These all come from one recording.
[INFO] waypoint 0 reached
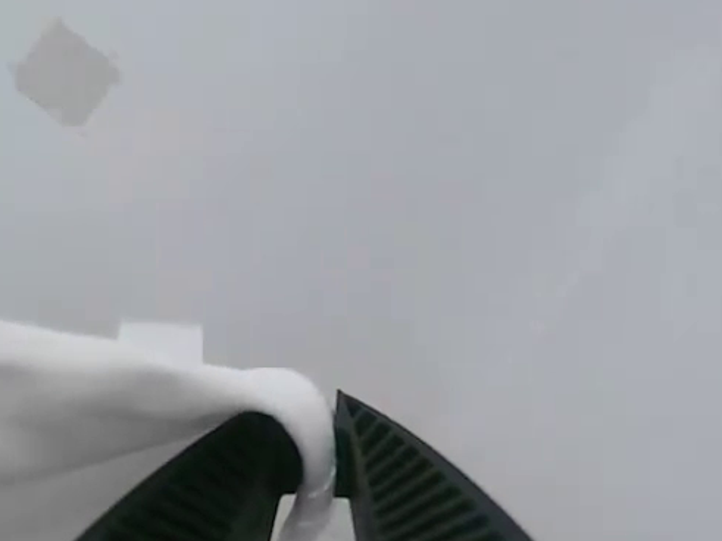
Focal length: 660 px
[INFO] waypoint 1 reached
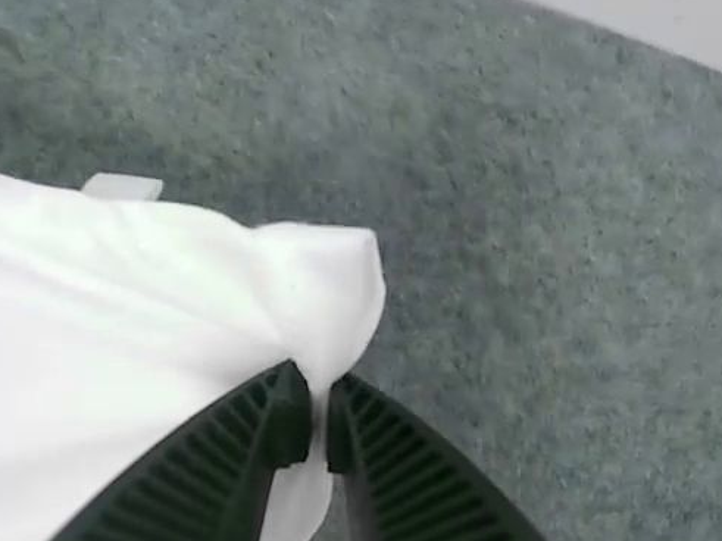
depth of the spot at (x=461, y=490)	9.7 cm
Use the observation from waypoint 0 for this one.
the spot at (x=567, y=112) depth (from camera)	57.0 cm
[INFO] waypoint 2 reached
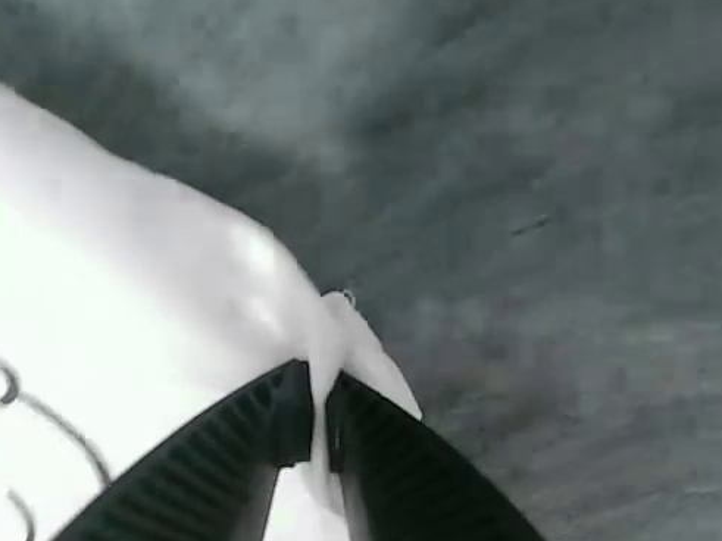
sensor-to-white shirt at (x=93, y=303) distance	13.1 cm
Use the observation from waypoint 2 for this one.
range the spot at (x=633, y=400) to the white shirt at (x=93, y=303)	11.5 cm
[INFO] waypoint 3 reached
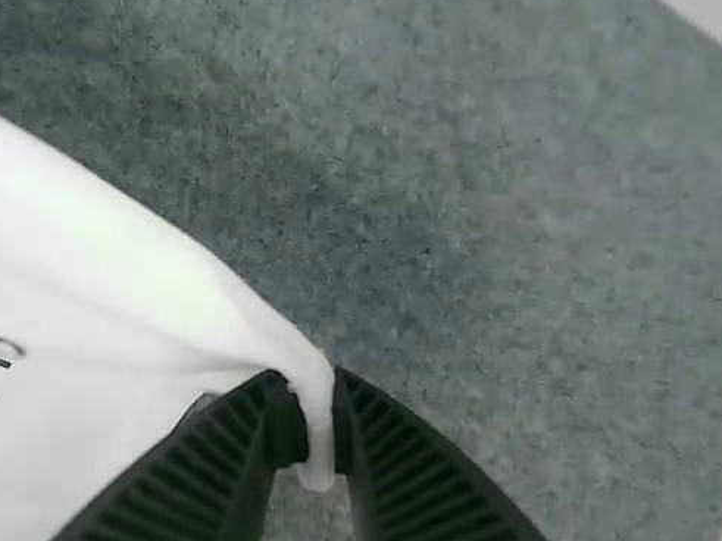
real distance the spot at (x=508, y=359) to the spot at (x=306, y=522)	13.8 cm
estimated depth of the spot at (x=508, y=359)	36.2 cm
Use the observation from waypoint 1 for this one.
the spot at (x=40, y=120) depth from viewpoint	24.8 cm
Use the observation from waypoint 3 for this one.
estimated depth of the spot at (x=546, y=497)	36.5 cm
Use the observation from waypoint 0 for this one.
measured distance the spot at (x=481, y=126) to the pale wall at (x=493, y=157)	2.8 cm
